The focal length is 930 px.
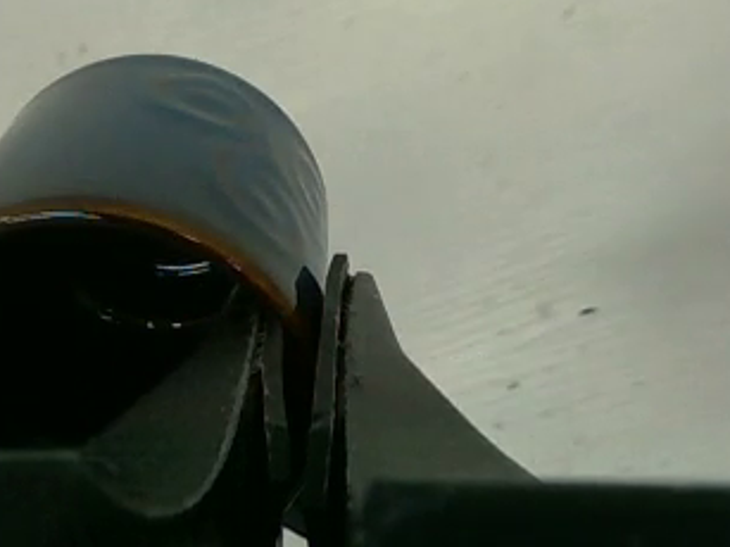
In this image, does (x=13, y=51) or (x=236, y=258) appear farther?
(x=13, y=51)

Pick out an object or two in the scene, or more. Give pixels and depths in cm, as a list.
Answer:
- small dark blue cup [122,215]: 12.3 cm

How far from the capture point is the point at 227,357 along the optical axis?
112 mm

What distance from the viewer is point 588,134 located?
0.339 meters

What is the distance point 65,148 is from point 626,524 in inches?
4.62

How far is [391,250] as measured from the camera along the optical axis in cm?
34.1

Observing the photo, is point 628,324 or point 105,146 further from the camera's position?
point 628,324

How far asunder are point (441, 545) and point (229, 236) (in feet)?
0.300

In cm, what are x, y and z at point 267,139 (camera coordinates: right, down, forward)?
(-1.7, -2.3, 15.8)

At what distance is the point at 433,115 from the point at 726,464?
0.174 metres

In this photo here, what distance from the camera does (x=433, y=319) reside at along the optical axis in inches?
13.61

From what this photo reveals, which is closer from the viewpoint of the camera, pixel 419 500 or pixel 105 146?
pixel 419 500

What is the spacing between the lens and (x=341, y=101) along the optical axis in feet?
1.090

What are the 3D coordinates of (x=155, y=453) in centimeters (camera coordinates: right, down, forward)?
(-1.8, 1.6, 8.3)

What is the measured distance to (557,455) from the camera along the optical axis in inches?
14.03

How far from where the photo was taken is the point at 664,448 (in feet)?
1.177

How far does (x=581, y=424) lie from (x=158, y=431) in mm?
287

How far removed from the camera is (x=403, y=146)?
336 millimetres
